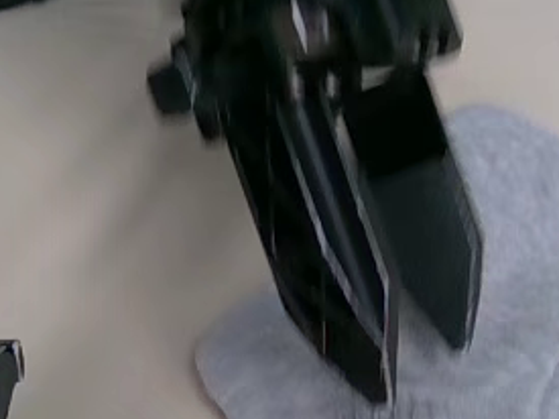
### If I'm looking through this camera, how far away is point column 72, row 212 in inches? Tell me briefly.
9.4 in from the camera.

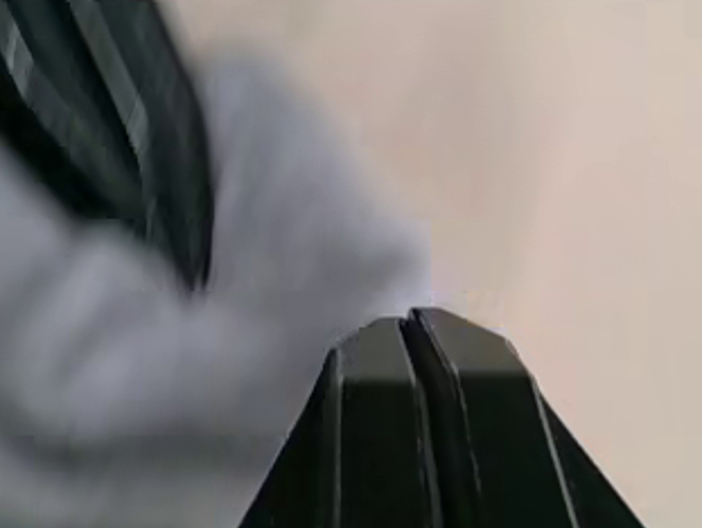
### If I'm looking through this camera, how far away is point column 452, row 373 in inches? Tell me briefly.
2.9 in from the camera.

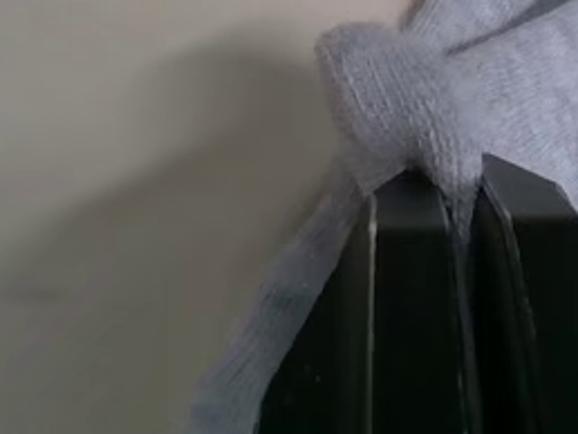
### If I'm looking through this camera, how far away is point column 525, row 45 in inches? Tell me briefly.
5.0 in from the camera.

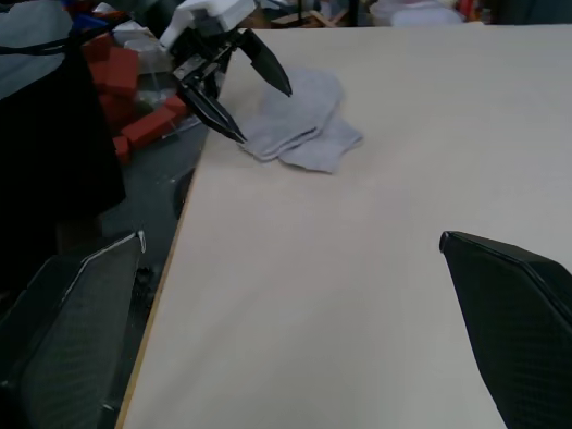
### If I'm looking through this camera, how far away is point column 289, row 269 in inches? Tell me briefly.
12.0 in from the camera.

